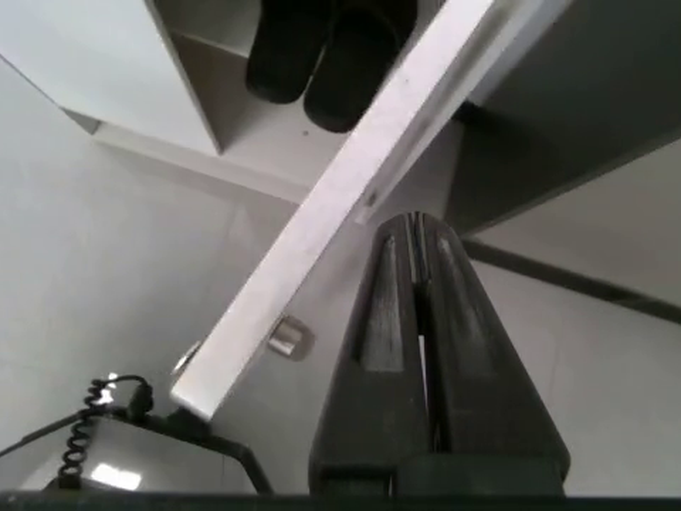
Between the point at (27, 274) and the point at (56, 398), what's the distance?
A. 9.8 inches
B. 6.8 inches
A
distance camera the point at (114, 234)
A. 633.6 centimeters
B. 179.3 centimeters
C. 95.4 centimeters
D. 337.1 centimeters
C
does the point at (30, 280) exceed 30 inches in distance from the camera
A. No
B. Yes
B
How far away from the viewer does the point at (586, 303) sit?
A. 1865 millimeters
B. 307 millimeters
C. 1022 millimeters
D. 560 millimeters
C
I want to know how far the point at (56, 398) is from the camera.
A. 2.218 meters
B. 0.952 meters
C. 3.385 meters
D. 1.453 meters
B
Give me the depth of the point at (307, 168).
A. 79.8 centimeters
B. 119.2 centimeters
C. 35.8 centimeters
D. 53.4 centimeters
A
